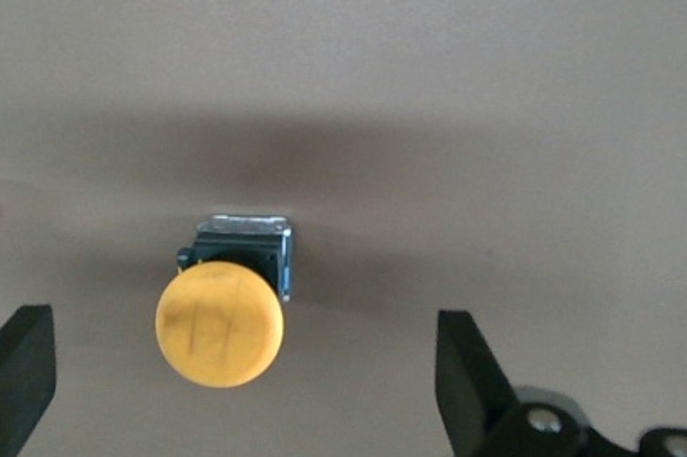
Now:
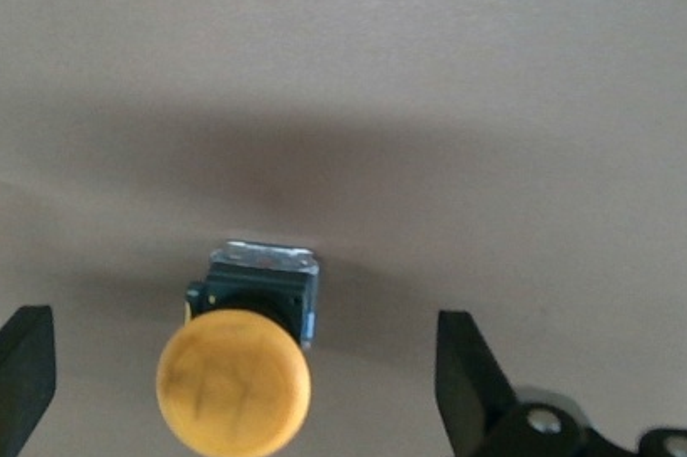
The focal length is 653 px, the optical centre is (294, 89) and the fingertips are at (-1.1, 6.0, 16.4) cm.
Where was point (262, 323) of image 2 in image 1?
[239, 270]
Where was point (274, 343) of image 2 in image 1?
[249, 285]
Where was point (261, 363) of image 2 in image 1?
[240, 302]
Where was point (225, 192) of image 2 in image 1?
[208, 174]
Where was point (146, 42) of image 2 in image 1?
[128, 48]
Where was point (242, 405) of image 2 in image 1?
[227, 338]
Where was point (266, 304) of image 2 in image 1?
[244, 258]
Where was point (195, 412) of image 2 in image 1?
[189, 347]
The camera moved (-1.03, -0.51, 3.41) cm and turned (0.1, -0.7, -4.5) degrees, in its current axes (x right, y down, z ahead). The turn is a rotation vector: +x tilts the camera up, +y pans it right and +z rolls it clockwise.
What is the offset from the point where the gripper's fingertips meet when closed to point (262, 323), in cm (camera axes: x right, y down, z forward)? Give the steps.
In image 1: (239, 270)
Lens distortion: small
With the camera's turn undone = (239, 270) rotated by (-0.1, 0.7, 4.5) degrees = (233, 266)
Parallax in y = 266 - 323 = -57 px
Pixels from centre = 266 - 89 = 177 px
Depth = (focal length * move down - pixels from centre * move ahead) / parallax = (653 * (-0.51) - 177 * 3.41) / (-57) = (-333.03 - 603.57) / (-57) = -936.6 / (-57) = 16.4 cm
Right of the camera = (x - centre x) * depth / focal length = (262 - 294) * 16.4 / 653 = -0.8 cm
Down from the camera = (y - centre y) * depth / focal length = (323 - 89) * 16.4 / 653 = 5.9 cm
Offset = (right, down, depth) - fingertips = (-0.8, 5.9, 16.4) - (-1.1, 6.0, 16.4) = (0.3, -0.1, 0.0) cm
Between the fingers? yes
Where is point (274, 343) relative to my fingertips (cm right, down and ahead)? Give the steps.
In image 1: (249, 285)
Lens distortion: small
With the camera's turn undone = (249, 285) rotated by (-0.1, 0.7, 4.5) degrees = (242, 282)
Parallax in y = 282 - 343 = -61 px
Pixels from centre = 282 - 89 = 193 px
Depth = (focal length * move down - pixels from centre * move ahead) / parallax = (653 * (-0.51) - 193 * 3.41) / (-61) = (-333.03 - 658.13) / (-61) = -991.16 / (-61) = 16.2 cm
Right of the camera = (x - centre x) * depth / focal length = (274 - 294) * 16.2 / 653 = -0.5 cm
Down from the camera = (y - centre y) * depth / focal length = (343 - 89) * 16.2 / 653 = 6.3 cm
Offset = (right, down, depth) - fingertips = (-0.5, 6.3, 16.2) - (-1.1, 6.0, 16.4) = (0.6, 0.3, -0.2) cm
Between the fingers? yes
